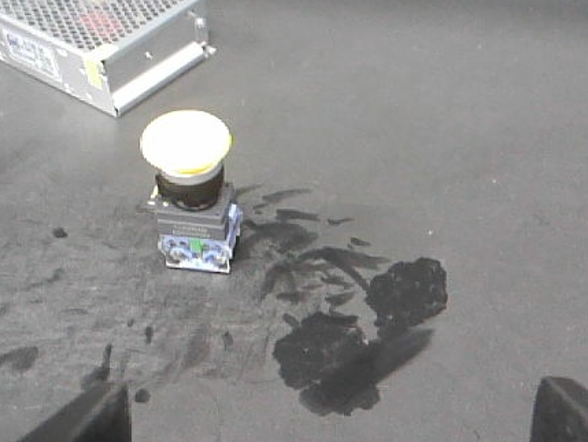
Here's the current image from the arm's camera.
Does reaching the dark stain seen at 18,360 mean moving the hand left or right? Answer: left
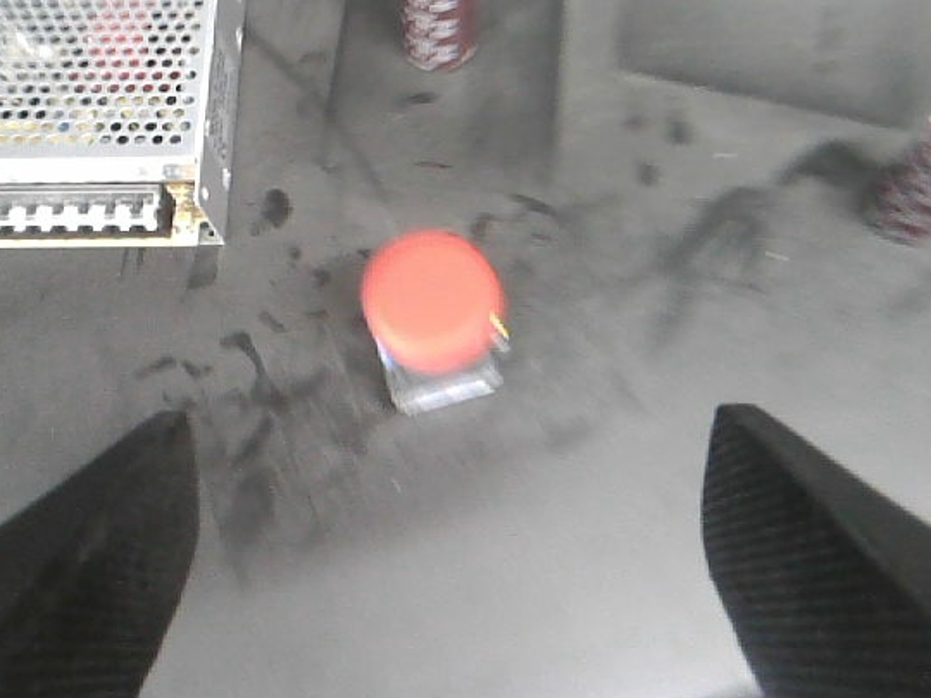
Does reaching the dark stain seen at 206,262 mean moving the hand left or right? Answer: left
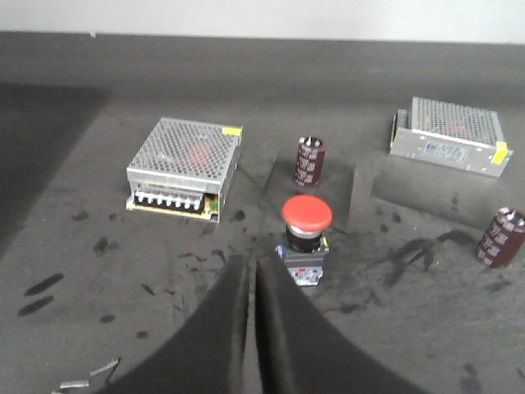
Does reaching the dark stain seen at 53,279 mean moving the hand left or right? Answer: left
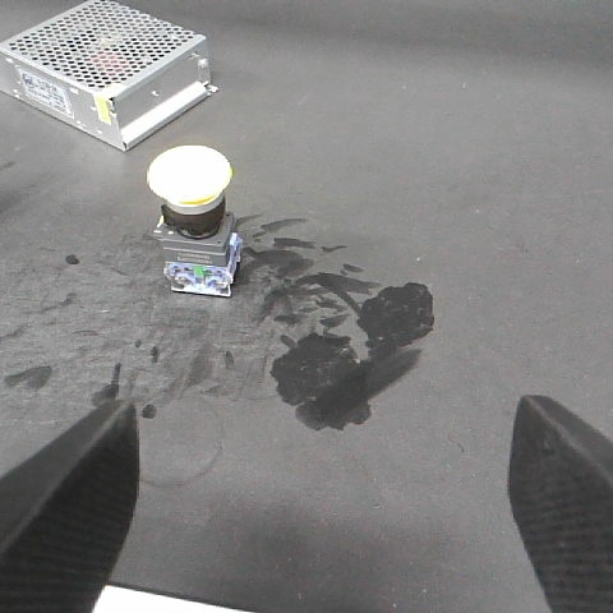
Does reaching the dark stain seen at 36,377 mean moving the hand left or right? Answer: left
